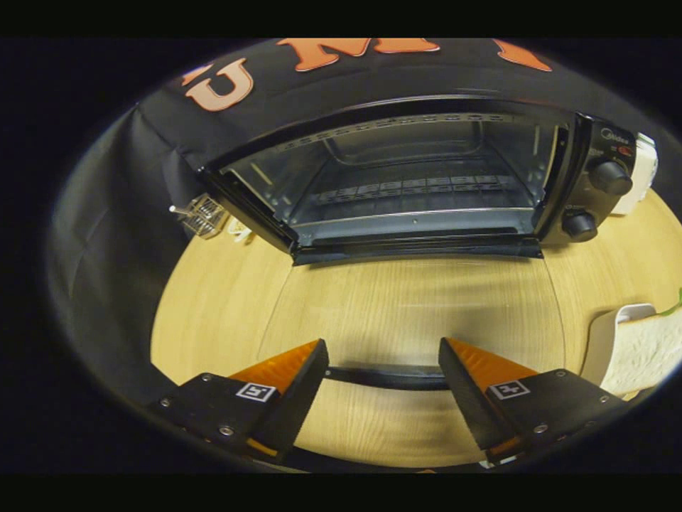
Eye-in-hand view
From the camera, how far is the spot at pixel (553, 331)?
around 0.133m

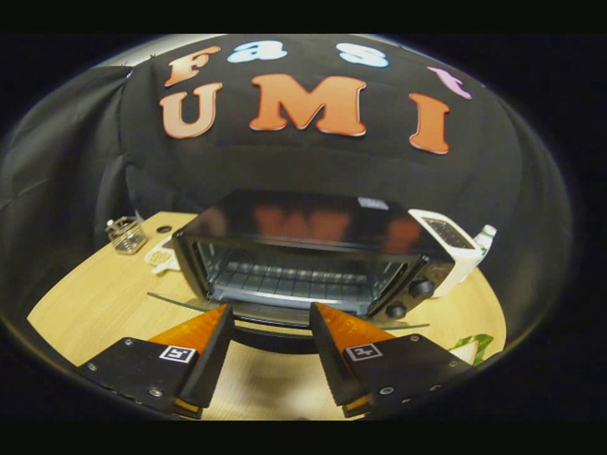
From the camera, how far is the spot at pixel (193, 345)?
around 0.076m

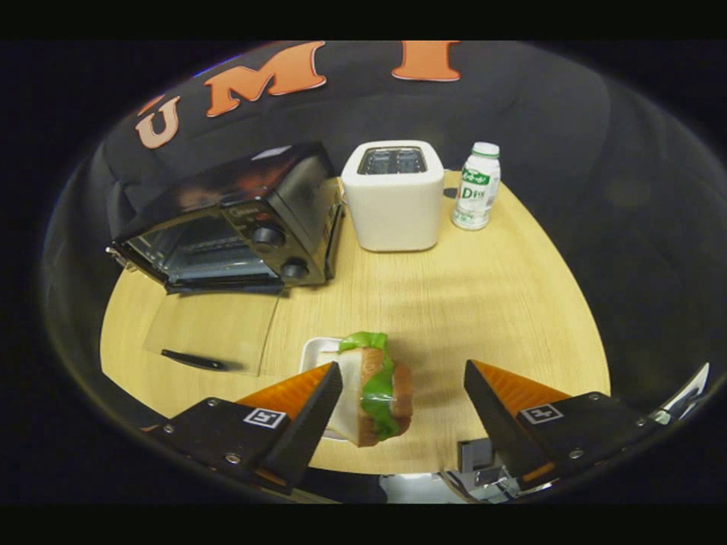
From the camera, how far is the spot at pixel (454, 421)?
around 0.210m

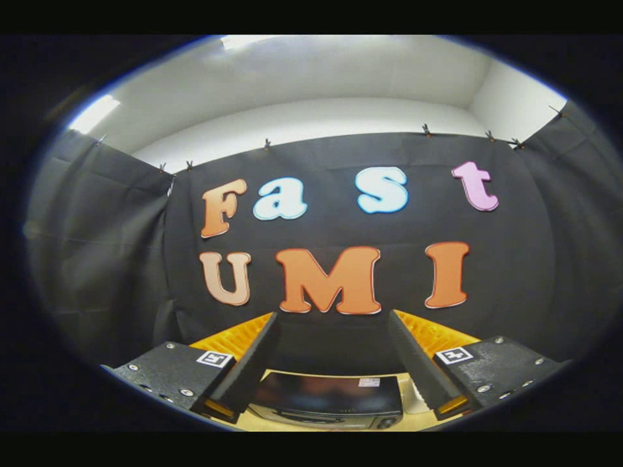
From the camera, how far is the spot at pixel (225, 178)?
around 0.956m

